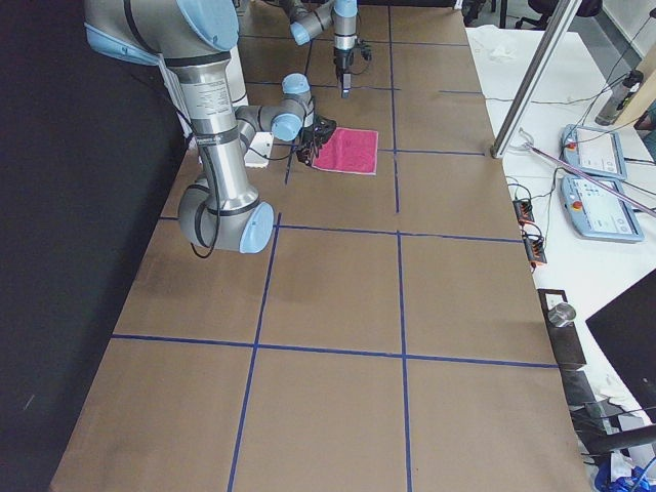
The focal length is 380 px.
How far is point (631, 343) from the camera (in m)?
0.87
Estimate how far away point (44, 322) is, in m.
0.90
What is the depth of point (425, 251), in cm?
119.6
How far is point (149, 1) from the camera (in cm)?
59.6
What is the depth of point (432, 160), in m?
1.44
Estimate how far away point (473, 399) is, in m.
0.94
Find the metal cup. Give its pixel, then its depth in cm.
(561, 315), 108.6 cm
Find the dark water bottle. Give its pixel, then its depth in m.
(632, 80), 1.559 m
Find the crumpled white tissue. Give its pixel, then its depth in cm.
(503, 54), 203.2 cm
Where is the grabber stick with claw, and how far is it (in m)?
(531, 147), 1.628 m
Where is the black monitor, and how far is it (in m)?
(626, 325), 0.878 m
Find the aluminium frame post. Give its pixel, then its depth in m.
(530, 88), 1.193 m
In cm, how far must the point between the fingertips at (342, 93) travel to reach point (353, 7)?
30.3
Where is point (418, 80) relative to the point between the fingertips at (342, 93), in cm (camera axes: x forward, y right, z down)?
26.1, 36.0, -16.2
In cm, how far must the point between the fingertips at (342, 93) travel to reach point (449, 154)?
47.6
